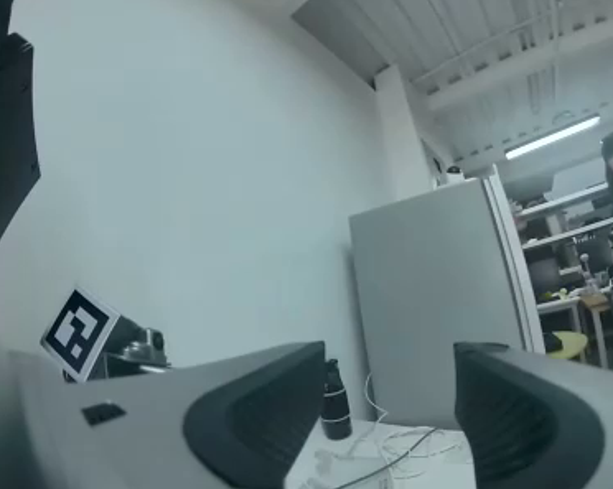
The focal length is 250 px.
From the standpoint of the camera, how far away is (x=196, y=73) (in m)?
0.754

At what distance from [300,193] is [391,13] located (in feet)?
4.796

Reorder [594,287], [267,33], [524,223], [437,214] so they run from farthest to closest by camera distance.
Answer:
[524,223] > [594,287] > [267,33] > [437,214]

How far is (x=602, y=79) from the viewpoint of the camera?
104.9 centimetres

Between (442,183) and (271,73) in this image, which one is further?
(442,183)

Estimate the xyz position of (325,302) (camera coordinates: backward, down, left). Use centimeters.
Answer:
(-90.0, 20.8, -6.3)

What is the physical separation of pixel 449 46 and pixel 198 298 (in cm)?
223.2

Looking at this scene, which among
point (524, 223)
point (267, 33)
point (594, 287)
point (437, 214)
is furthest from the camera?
point (524, 223)

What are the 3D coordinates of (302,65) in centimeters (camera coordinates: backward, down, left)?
(-115.5, -93.4, 7.6)

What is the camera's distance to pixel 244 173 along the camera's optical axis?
815 millimetres

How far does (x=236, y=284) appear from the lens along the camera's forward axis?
2.352 feet

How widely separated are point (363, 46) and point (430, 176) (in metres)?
1.137

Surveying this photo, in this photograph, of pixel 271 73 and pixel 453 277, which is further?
pixel 271 73

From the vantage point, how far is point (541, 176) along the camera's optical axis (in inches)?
99.34

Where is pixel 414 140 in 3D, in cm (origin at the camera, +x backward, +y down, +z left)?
(-139.6, -67.1, -66.2)

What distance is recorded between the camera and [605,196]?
163.7 cm

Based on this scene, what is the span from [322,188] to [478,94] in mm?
1842

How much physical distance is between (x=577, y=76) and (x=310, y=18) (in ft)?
8.840

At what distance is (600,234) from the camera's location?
51.04 inches

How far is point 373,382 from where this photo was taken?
77.3 cm

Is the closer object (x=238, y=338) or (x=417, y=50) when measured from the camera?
(x=238, y=338)

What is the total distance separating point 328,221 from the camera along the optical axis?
1013mm
